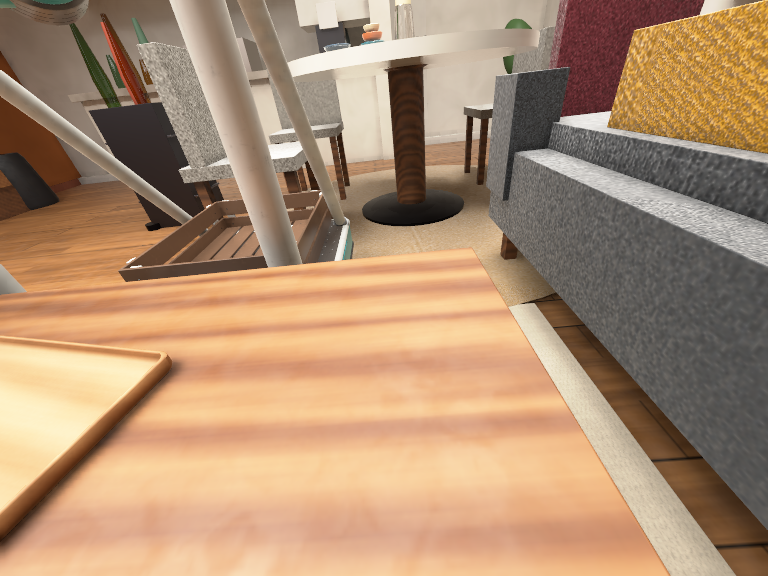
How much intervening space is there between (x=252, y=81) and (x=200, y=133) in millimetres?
2395

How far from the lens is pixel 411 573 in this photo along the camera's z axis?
0.134 metres

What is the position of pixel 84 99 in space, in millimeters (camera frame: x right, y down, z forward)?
(-2917, -1836, 2884)

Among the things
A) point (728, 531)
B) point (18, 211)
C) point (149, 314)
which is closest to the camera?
point (149, 314)

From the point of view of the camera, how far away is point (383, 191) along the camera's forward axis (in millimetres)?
2223

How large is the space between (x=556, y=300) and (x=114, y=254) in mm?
2330

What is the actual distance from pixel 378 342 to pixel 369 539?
136 mm

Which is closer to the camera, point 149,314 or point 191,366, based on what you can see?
point 191,366

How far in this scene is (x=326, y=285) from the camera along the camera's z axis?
0.345 meters

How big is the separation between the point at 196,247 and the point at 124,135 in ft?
4.682

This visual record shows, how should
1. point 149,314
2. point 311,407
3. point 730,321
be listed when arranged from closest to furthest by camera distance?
point 311,407 → point 149,314 → point 730,321

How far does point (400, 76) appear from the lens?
1.440 m

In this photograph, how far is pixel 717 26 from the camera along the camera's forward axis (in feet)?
1.534

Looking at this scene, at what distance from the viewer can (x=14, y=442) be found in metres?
0.207

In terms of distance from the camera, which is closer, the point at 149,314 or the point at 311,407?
the point at 311,407

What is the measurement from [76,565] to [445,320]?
0.269 metres

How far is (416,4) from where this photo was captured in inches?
122.80

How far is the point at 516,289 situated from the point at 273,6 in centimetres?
395.4

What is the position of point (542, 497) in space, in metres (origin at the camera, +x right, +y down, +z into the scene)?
(0.082, 0.108, 0.153)

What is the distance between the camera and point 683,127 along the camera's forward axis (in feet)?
1.755

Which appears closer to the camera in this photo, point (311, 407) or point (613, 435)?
point (311, 407)

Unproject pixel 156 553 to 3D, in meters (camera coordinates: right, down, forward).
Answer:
(-0.115, 0.135, 0.150)

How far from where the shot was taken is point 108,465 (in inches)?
7.52
